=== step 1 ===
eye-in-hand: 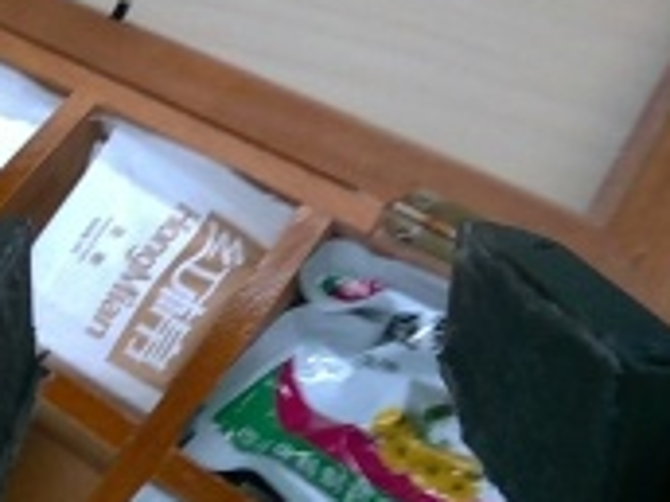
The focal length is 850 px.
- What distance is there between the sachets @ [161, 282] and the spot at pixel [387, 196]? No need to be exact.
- 2 inches
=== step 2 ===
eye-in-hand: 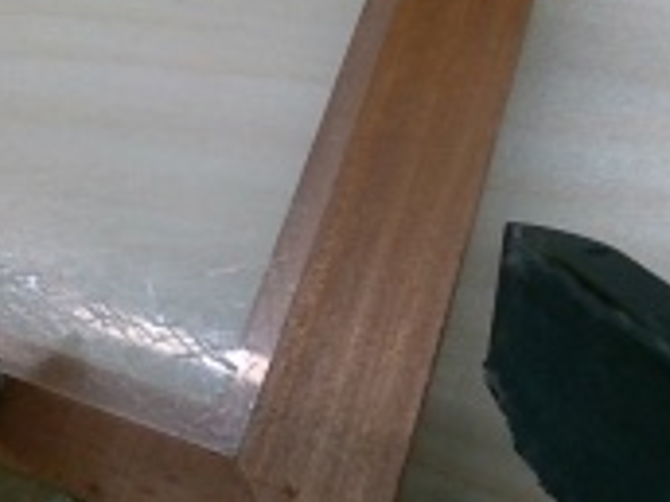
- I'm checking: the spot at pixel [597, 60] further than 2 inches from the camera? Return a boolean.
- true
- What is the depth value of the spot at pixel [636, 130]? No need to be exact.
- 6 inches
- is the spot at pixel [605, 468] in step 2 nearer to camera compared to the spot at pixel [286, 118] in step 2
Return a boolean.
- true
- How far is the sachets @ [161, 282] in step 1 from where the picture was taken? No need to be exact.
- 7 inches
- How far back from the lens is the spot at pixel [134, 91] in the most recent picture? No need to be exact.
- 6 inches
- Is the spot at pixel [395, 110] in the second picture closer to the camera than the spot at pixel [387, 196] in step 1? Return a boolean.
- true
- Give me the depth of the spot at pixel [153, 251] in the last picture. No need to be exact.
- 6 inches
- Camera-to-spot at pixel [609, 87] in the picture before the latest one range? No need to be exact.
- 10 inches
